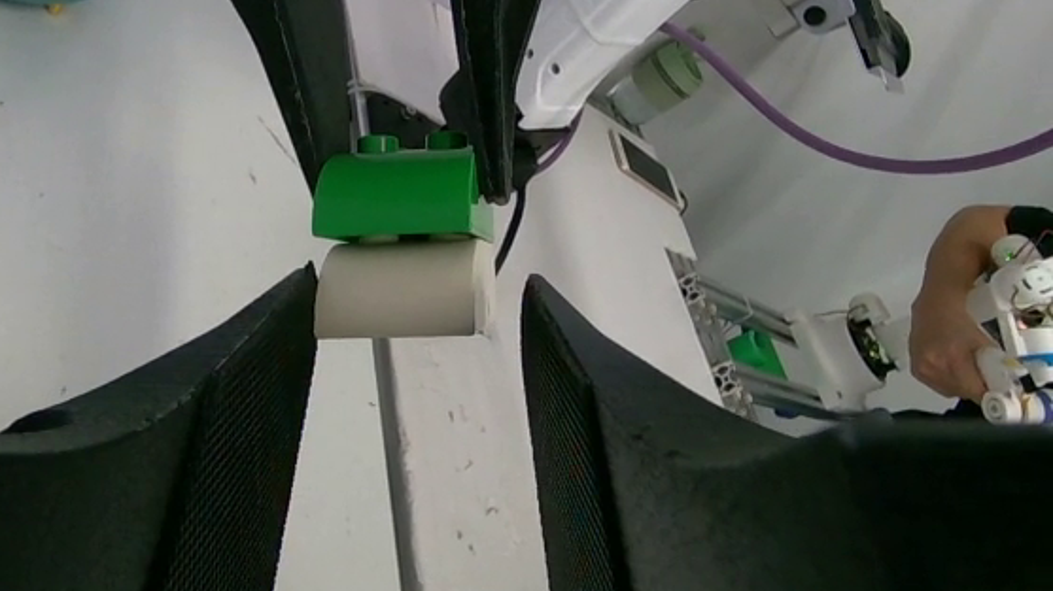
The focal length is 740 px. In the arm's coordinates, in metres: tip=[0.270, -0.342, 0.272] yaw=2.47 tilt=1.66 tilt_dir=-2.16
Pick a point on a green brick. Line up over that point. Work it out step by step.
Green brick: pixel (396, 195)
Going straight down, the gripper lands at: (416, 285)
Gap right in the image ≈ -0.014 m
Gap up in the image ≈ 0.009 m
Image right, in the arm's axes = (cos(yaw), sin(yaw)) = (cos(2.47), sin(2.47)) = (-0.783, 0.622)
Image up, in the arm's axes = (-sin(yaw), cos(yaw)) = (-0.622, -0.783)
Move = gap right × image right + gap up × image up = -0.014 × (-0.783, 0.622) + 0.009 × (-0.622, -0.783) = (0.005, -0.016) m
Target = tip + move = (0.270, -0.342) + (0.005, -0.016) = (0.275, -0.358) m
Length of the move = √(0.005² + (-0.016)²) = 0.017 m
Already lined up (within 0.02 m)? 0.017 < 0.02, so yes
